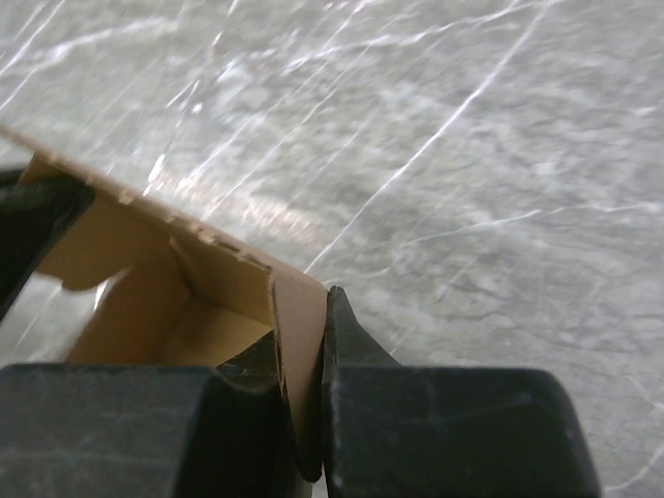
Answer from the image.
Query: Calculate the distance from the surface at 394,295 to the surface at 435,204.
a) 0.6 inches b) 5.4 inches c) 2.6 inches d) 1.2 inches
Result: c) 2.6 inches
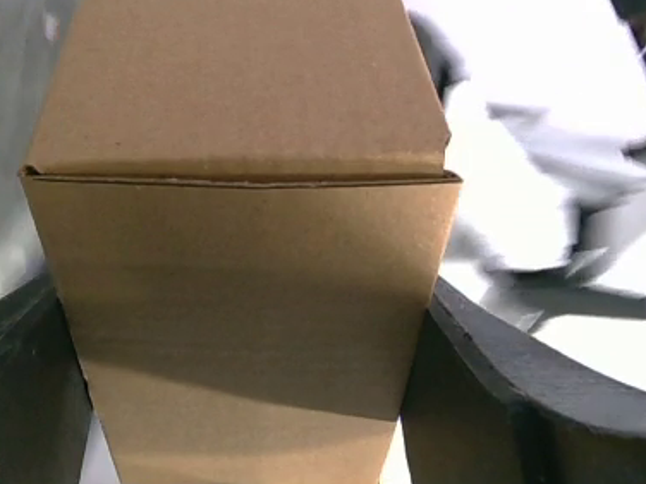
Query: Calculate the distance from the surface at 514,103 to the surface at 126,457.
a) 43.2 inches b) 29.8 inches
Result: b) 29.8 inches
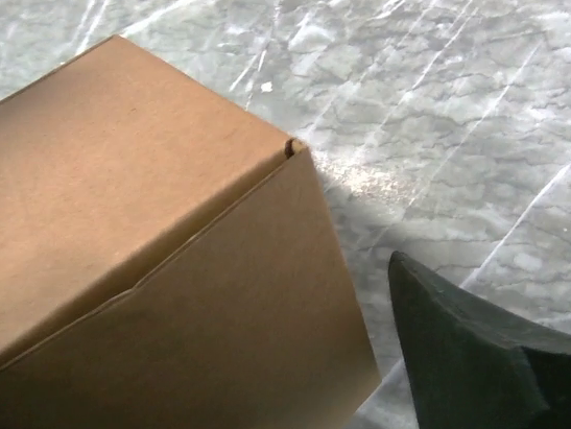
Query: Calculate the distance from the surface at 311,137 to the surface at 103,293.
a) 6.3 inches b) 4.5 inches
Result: a) 6.3 inches
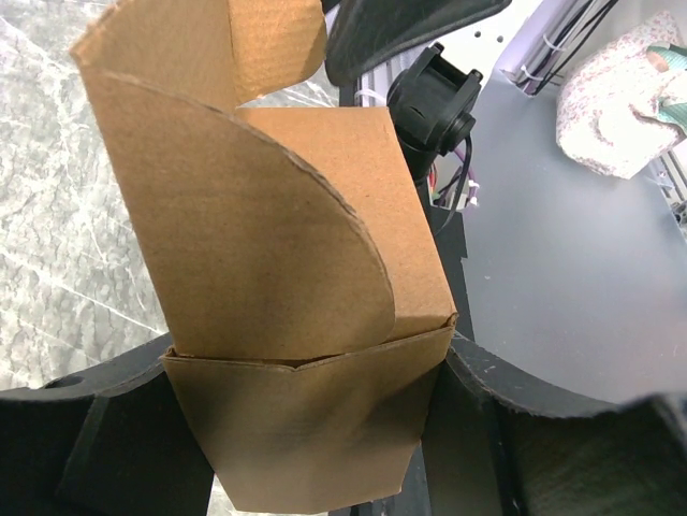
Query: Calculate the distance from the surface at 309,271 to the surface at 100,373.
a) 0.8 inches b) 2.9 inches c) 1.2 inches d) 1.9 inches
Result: d) 1.9 inches
